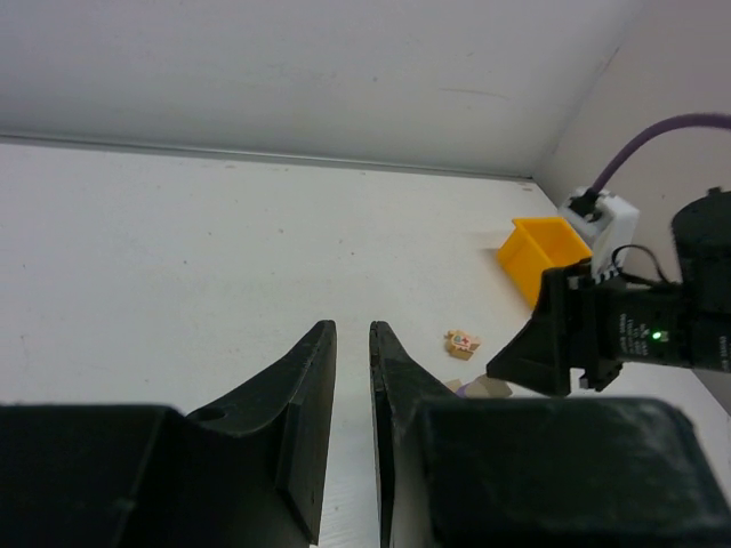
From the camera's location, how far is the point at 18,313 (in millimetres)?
432

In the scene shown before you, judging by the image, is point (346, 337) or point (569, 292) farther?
point (346, 337)

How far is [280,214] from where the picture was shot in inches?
25.50

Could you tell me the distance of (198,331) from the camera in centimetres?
48.1

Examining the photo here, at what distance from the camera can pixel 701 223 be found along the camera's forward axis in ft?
0.831

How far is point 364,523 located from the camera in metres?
0.402

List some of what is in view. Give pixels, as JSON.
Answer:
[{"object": "tower", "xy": [489, 387]}]

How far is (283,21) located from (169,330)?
45.8 centimetres

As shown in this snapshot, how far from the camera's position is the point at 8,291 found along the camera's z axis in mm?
444

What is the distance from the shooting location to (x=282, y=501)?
0.211 feet

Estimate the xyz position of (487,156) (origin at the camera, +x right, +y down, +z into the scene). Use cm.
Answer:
(25.6, -26.7, 96.2)

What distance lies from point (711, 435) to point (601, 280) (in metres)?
0.488

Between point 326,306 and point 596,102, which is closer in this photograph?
point 326,306

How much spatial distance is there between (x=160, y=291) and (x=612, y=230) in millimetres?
450

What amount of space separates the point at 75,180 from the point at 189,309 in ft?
0.823

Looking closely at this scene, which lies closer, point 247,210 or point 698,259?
point 698,259

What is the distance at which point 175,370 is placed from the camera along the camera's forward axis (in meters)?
0.443

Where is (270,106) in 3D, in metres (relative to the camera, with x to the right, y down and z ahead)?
(-0.158, -0.278, 0.712)
